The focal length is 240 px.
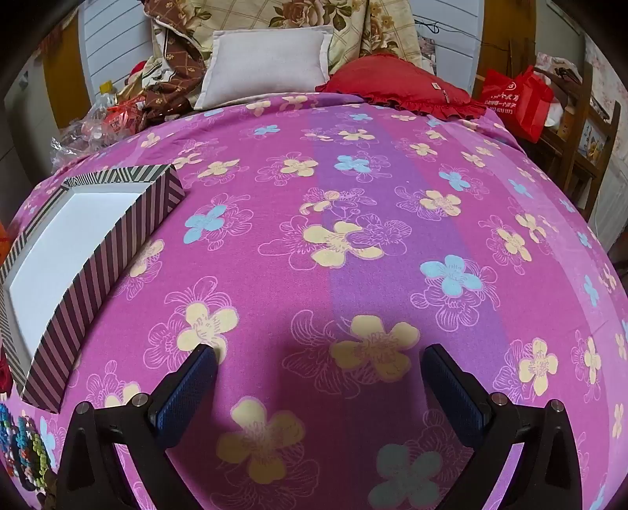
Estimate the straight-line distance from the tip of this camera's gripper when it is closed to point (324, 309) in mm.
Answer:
20

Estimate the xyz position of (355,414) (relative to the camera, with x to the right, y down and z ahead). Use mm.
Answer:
(18, 62, 97)

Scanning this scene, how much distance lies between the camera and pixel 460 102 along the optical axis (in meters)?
0.353

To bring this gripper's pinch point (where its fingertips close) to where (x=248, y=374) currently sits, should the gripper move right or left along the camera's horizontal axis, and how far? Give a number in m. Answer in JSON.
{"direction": "left", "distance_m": 0.034}

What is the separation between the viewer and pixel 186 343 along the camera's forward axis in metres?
0.116

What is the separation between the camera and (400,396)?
101mm

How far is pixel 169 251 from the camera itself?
0.514 ft

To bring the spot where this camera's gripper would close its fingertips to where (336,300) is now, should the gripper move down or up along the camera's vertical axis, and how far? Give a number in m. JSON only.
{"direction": "up", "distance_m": 0.024}

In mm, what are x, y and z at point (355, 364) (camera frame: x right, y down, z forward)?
(19, 42, 111)

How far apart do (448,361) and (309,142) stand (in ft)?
0.878

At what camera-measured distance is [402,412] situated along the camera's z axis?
0.096 meters

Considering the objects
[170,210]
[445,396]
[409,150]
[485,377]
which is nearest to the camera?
[445,396]

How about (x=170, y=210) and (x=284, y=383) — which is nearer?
(x=284, y=383)

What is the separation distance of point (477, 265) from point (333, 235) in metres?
0.106

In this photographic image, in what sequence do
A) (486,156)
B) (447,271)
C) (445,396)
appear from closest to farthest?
(445,396)
(447,271)
(486,156)

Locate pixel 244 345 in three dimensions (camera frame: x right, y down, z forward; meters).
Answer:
(-0.037, 0.034, 0.117)

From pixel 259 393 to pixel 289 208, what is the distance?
132 millimetres

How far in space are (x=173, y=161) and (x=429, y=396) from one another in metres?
0.358

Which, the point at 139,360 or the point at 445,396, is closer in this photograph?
the point at 445,396

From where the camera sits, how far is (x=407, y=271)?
143mm

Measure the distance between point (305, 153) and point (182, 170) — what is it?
0.146 m

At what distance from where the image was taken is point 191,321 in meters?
0.124

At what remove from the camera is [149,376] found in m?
0.103

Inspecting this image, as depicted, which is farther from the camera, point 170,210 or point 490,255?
point 170,210

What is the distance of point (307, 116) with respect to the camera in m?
0.323

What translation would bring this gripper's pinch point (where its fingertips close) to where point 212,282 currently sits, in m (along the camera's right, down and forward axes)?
(-0.065, -0.034, 0.011)

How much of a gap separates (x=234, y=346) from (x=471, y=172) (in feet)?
0.991
